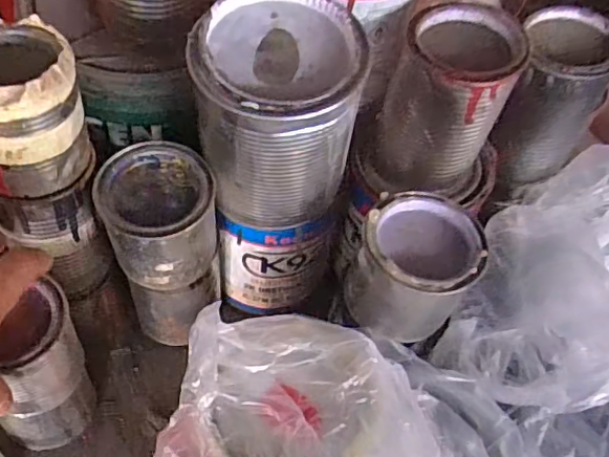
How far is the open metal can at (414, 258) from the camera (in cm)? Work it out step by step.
Edges: (442, 197), (388, 339)
True size ≈ 9.7 cm
Apparent size = √((442 - 388)² + (339 - 197)²) = 152 px
Focal length ≈ 590 px
Depth = focal length · true size / apparent size = 590 · 9.7 / 152 = 37.7 cm
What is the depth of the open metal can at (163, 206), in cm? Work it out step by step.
Edges: (155, 141), (155, 289)
True size ≈ 10.0 cm
Apparent size = 289 - 141 = 148 px
Depth = focal length · true size / apparent size = 590 · 10.0 / 148 = 39.9 cm
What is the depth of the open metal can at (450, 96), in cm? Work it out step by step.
Edges: (481, 3), (416, 190)
True size ≈ 13.0 cm
Apparent size = √((481 - 416)² + (190 - 3)²) = 198 px
Depth = focal length · true size / apparent size = 590 · 13.0 / 198 = 38.7 cm
